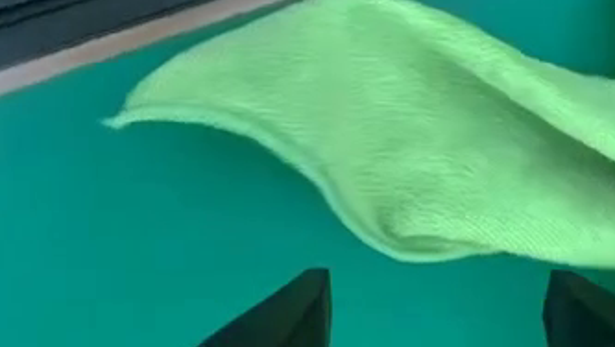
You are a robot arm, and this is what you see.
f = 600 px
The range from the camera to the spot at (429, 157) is 202 millimeters.
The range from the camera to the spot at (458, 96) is 201 millimeters.
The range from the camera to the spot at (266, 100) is 158 millimeters.
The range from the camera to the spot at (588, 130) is 191 millimeters.
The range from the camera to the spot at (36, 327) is 197 millimeters.
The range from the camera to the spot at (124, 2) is 179 millimeters.
